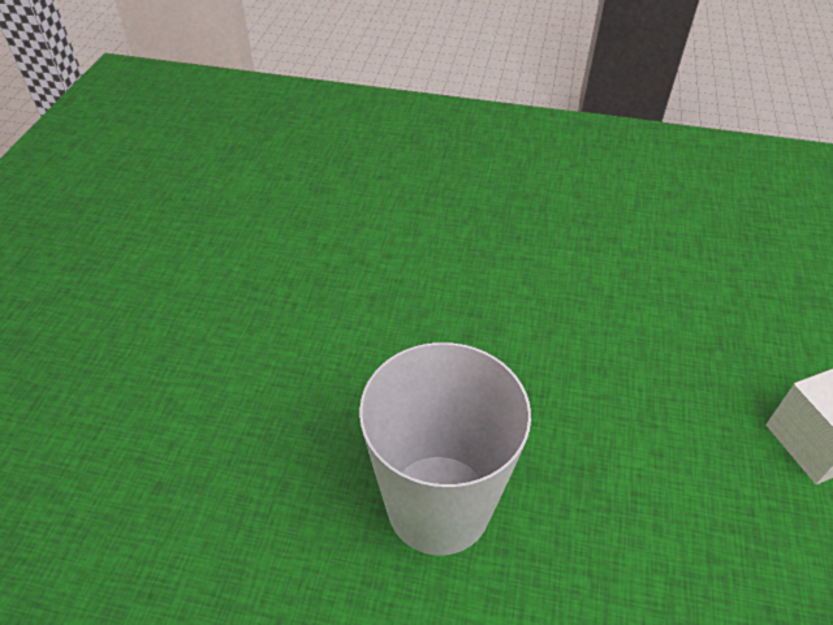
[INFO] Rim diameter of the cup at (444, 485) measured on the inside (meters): 0.09 m
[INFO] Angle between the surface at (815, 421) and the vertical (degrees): 0°
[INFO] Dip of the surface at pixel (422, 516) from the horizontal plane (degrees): 84°
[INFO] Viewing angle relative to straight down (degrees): 41°
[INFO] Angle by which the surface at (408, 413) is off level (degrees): 84°
